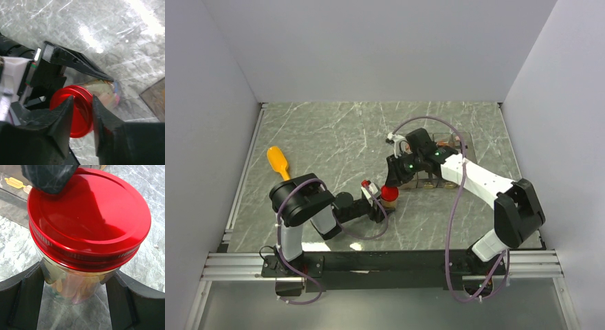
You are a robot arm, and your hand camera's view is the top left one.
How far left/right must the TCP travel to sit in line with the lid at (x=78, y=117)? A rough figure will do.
5 mm to the left.
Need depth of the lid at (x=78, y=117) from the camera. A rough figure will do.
157 mm.
